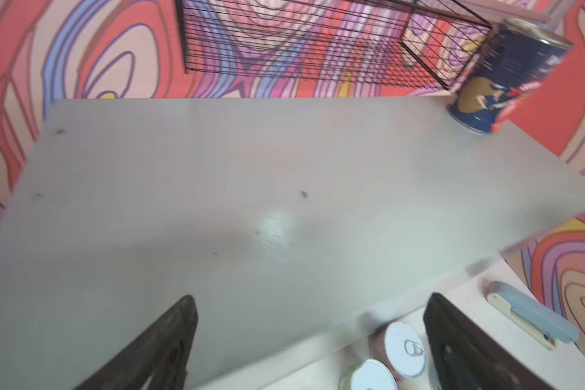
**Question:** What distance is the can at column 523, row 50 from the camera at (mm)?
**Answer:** Around 251 millimetres.

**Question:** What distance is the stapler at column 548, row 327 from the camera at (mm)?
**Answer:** Around 490 millimetres.

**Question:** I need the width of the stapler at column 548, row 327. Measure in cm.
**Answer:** Around 6.7 centimetres.

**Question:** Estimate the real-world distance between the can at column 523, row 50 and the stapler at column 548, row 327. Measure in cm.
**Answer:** Around 55.3 centimetres.

